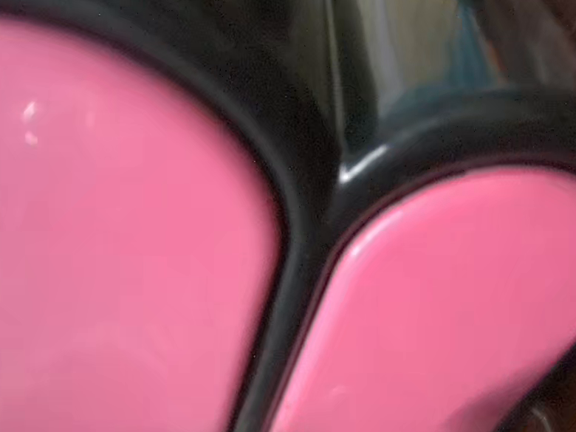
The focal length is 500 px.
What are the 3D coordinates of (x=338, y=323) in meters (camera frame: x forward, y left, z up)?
(0.074, -0.008, -0.015)

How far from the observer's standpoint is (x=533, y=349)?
7.9 cm

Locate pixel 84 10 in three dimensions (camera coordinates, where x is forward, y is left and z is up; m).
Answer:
(0.052, 0.017, 0.017)

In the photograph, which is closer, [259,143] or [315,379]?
[259,143]

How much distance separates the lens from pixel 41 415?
8.9cm

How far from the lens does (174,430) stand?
0.092 meters

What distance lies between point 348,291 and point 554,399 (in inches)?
2.55

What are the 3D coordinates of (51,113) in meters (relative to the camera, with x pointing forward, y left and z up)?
(0.057, 0.021, 0.009)

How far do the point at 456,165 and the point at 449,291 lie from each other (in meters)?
0.020

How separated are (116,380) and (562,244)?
6.8 centimetres

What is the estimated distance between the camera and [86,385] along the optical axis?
8.4 cm

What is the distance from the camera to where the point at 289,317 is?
0.240ft

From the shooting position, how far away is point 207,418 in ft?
0.293

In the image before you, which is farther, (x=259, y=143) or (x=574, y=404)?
(x=574, y=404)

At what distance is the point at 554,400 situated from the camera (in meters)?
0.099

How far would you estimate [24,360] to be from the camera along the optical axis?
0.263 ft

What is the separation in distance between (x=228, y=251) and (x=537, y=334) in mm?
52

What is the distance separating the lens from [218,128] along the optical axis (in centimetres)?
5.7

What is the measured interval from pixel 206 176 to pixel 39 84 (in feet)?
0.053

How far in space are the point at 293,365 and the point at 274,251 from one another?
0.88 inches
